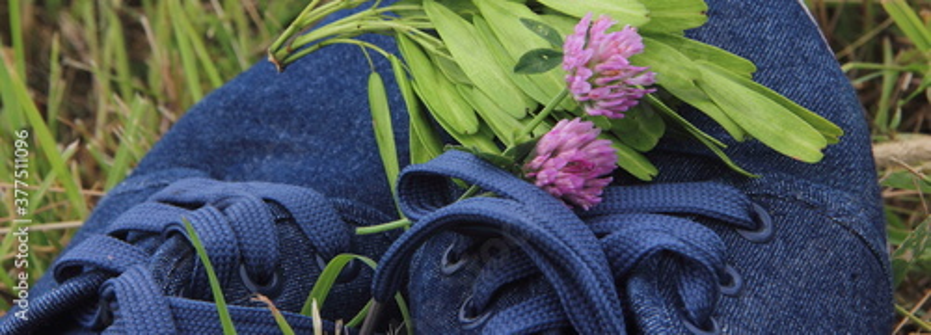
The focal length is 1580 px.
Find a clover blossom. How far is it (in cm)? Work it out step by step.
Pixel: (606, 67)
Endpoints: (585, 15), (622, 116)
Apparent size = √((622 − 585)² + (116 − 15)²) = 108 px
Physical size ≈ 2.2 cm
Depth = focal length × physical size / apparent size = 1580 × 2.2 / 108 = 32.2 cm
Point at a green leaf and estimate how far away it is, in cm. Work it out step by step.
Pixel: (784, 105)
Endpoints: (701, 60), (842, 134)
Apparent size = √((842 − 701)² + (134 − 60)²) = 159 px
Physical size ≈ 3.4 cm
Depth = focal length × physical size / apparent size = 1580 × 3.4 / 159 = 33.8 cm
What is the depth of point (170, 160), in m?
0.43
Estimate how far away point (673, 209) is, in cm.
33.9
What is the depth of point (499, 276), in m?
0.33
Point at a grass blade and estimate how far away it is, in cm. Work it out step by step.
Pixel: (384, 127)
Endpoints: (373, 71), (393, 192)
Apparent size = √((393 − 373)² + (192 − 71)²) = 123 px
Physical size ≈ 2.9 cm
Depth = focal length × physical size / apparent size = 1580 × 2.9 / 123 = 37.3 cm
